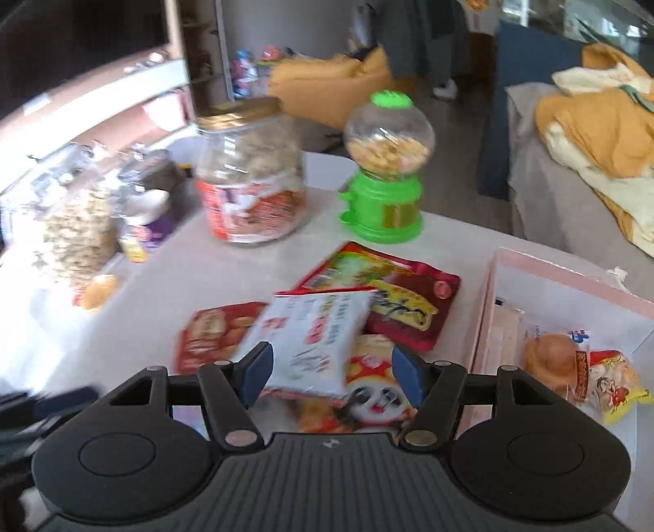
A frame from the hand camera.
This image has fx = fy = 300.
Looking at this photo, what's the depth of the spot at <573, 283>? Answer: Around 186 mm.
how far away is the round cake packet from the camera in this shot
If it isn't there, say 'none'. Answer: Around 181 mm.
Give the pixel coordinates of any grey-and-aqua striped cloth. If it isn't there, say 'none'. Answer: none
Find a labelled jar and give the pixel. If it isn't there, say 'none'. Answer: <249, 180>
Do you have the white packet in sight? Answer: Yes.
